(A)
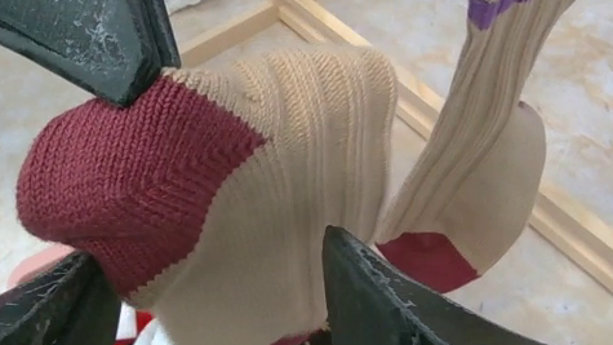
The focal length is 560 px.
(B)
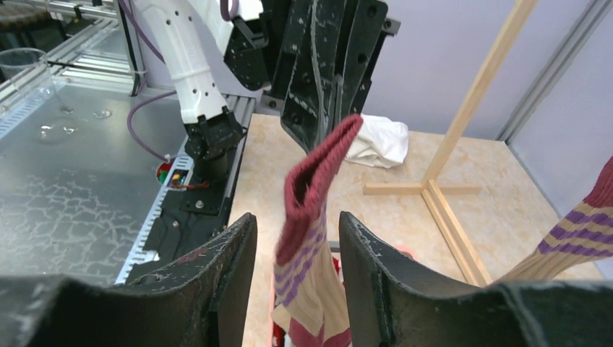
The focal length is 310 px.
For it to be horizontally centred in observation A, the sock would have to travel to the right.
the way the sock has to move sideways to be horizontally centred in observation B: left.
